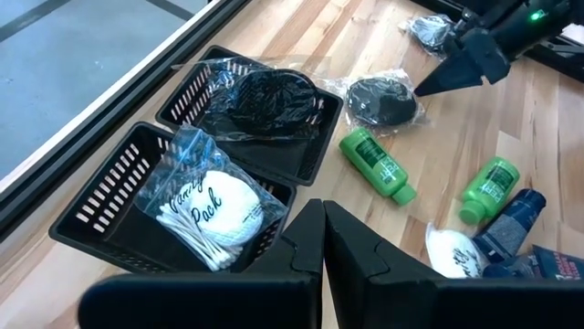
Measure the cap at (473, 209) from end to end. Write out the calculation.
Real size ≈ 2.7 cm
Edges: (466, 223), (478, 202)
Size in pixels = √((478 - 466)² + (223 - 202)²) = 24 px
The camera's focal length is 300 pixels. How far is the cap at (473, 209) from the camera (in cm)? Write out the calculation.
Depth = focal length × real size / size in pixels = 300 × 2.7 / 24 = 33.8 cm
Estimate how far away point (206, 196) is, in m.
0.249
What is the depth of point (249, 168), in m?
0.259
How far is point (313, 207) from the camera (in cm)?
9.7
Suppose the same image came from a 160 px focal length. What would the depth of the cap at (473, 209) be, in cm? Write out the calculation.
Depth = focal length × real size / size in pixels = 160 × 2.7 / 24 = 18.0 cm
